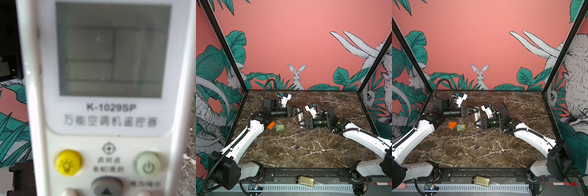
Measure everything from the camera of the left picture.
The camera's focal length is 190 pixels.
Depth estimate for the white remote control at x=113, y=50, please.
Answer:
Somewhere near 2.0 in.
Tell me how far into the scene pixel x=88, y=45 sits, measured from the camera.
Answer:
The depth is 2.0 in.
Where along the depth axis is pixel x=107, y=106, counting from the camera?
Answer:
I'd estimate 2.1 in.
Let me check the distance from pixel x=88, y=45 to pixel x=107, y=106.
Answer:
Estimated: 0.6 in.
Can you tell how far pixel x=22, y=113 is from the camera?
Answer:
The depth is 26.8 in.
